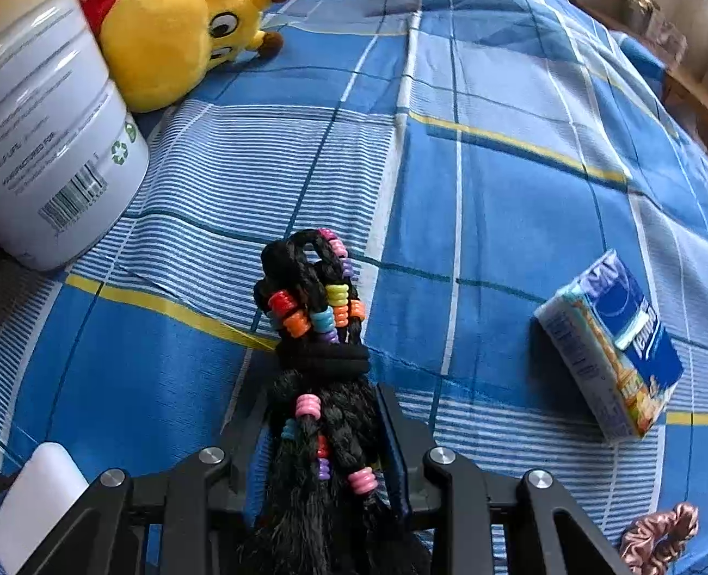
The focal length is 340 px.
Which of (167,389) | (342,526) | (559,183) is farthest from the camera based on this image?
(559,183)

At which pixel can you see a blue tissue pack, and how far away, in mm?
[611, 342], 104 mm

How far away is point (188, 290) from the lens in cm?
13.6

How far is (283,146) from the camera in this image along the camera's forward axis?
0.584 ft

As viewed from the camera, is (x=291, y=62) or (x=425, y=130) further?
(x=291, y=62)

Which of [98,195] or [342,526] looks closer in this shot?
[342,526]

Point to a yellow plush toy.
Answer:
(176, 32)

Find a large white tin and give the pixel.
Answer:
[18,119]

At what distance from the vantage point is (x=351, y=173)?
16.8cm

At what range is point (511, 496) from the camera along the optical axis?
6.4 centimetres

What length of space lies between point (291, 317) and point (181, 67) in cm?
19.2

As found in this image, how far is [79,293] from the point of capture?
135 millimetres

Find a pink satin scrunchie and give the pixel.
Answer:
(660, 538)

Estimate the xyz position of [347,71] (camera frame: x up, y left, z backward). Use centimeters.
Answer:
(16.4, 0.2, -21.6)

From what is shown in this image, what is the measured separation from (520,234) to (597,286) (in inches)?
2.01

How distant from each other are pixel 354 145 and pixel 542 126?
0.144 metres

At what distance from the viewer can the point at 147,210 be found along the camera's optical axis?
157 millimetres

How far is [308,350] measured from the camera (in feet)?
0.316

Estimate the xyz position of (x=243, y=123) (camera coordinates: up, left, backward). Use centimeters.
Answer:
(10.7, 6.9, -18.9)

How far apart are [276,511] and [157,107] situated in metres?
0.255

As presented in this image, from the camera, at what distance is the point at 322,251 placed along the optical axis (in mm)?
105
